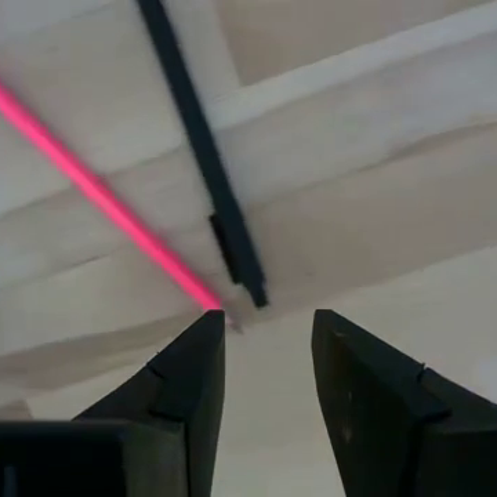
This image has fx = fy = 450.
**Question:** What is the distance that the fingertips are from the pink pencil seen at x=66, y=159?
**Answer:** Something like 0.116m.

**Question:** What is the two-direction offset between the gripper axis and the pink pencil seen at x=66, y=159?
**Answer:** Move the gripper 0.075m left and 0.030m up.

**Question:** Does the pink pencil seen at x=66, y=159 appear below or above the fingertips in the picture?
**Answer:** In the picture, the pink pencil seen at x=66, y=159 is above the fingertips.

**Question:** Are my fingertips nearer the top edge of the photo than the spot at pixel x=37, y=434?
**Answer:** Yes.

